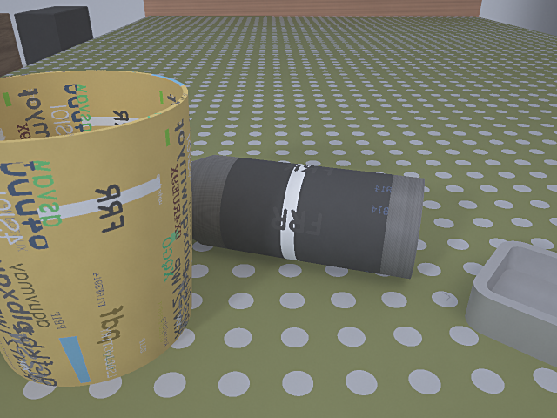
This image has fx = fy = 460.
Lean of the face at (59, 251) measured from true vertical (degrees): 4
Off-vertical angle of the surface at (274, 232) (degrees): 3
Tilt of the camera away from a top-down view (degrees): 62
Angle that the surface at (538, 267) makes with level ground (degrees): 90
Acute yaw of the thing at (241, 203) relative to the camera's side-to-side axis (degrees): 16
